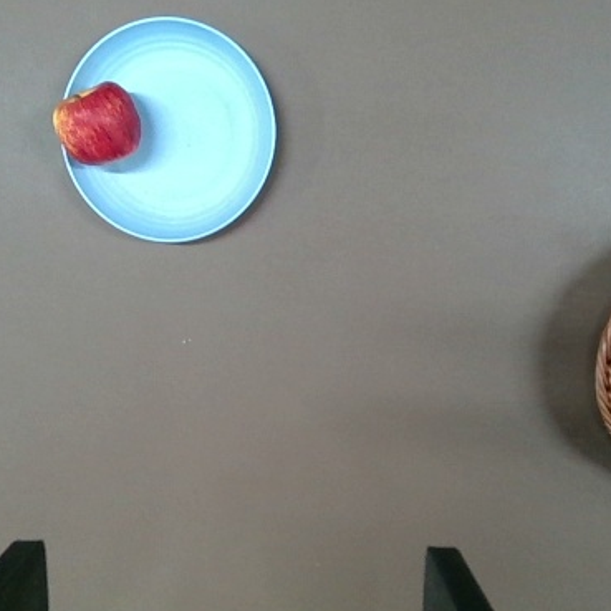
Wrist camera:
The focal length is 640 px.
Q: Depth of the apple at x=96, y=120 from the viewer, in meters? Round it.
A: 0.54m.
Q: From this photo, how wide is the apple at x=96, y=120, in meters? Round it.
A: 0.07m.
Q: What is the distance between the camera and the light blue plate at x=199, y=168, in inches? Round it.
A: 24in.
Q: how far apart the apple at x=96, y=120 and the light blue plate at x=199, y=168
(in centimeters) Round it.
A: 10cm.
